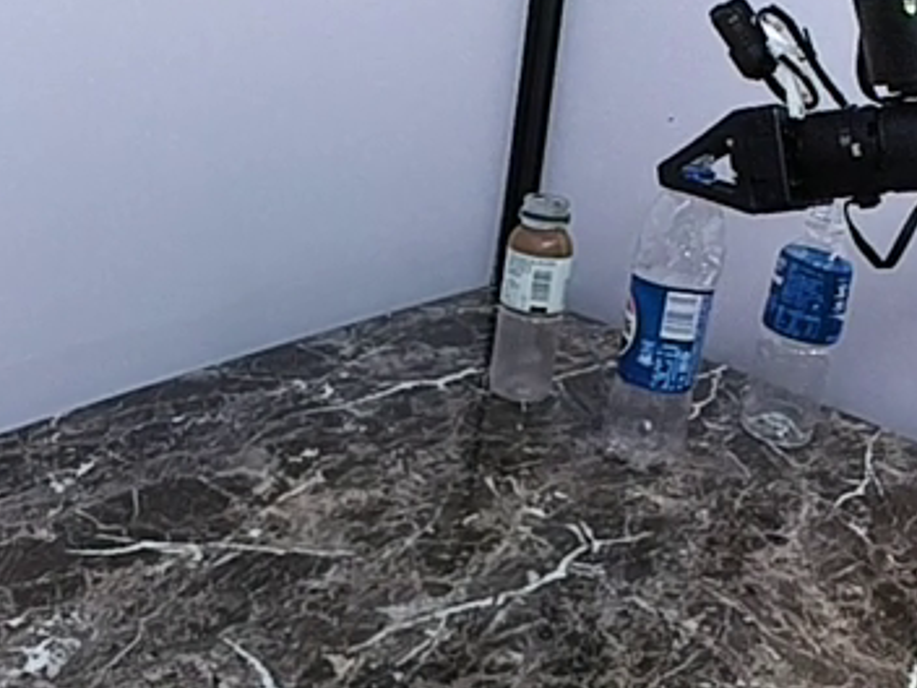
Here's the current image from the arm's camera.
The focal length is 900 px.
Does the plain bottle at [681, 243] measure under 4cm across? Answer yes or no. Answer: no
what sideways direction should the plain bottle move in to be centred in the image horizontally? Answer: left
